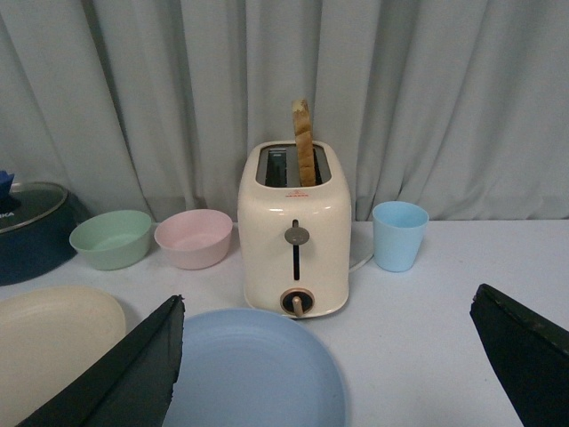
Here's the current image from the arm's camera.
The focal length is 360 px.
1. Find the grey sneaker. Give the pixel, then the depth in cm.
This image doesn't seem to have a grey sneaker in it.
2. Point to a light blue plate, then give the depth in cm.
(254, 373), 37.3cm
